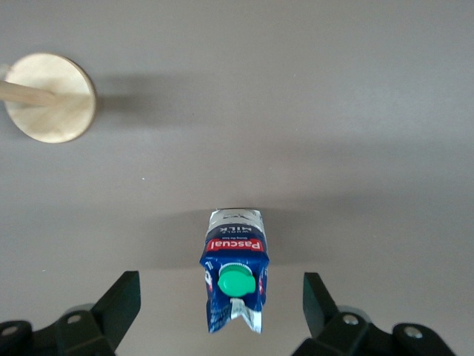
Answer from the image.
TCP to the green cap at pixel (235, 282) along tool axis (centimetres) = 9.8
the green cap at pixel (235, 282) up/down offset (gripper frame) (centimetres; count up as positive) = -4.0
